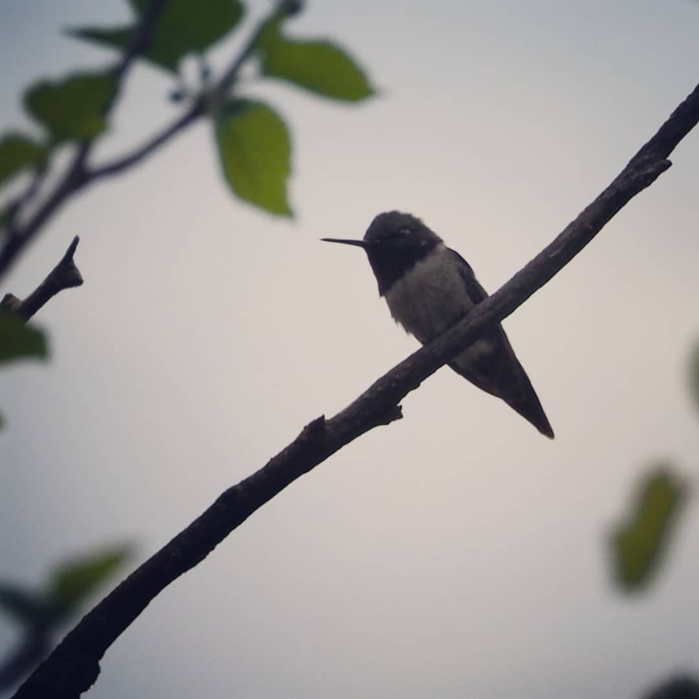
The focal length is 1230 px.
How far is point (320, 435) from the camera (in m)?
0.206
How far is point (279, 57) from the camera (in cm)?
13.9
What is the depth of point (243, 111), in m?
0.141
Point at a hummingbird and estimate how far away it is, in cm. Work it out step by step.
Position in the image: (444, 303)
Opposite edges: (373, 221), (553, 437)
Apparent span = √((553 − 373)² + (437 − 221)²) = 281 px
Real span ≈ 7.2 cm
Distance = focal length × real span ÷ apparent span = 1230 × 7.2 ÷ 281 = 31.5 cm
